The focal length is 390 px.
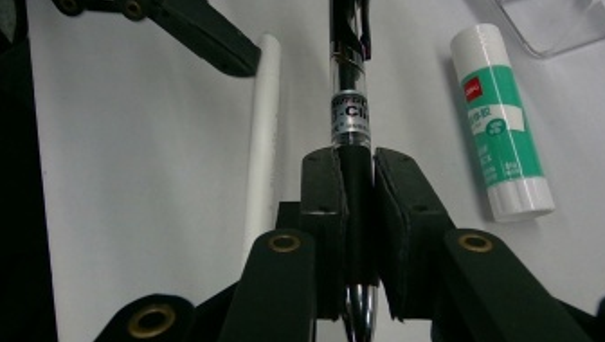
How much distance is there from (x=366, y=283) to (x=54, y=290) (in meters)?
0.161

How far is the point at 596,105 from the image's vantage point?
200 mm

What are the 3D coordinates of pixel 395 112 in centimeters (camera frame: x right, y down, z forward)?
(4.9, -3.1, 20.4)

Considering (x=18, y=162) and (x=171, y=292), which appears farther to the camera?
(x=18, y=162)

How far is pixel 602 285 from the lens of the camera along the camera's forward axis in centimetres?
17.1

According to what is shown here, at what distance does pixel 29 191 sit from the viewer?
256 mm

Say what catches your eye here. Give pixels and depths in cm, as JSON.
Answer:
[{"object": "black click pen", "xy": [348, 54], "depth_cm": 11.3}]

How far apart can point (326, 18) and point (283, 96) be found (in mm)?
57

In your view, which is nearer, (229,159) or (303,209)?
(303,209)

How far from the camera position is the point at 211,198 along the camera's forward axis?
19.3cm

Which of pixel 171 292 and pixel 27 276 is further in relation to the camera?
pixel 27 276

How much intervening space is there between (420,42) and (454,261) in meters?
0.183

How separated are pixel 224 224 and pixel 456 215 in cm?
11.1

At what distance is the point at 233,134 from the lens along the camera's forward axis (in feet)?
0.670

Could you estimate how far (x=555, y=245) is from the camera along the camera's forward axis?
0.178m

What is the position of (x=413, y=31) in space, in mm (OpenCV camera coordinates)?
(64, -81, 220)

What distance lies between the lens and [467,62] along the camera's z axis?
190 millimetres

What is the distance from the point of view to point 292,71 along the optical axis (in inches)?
8.48
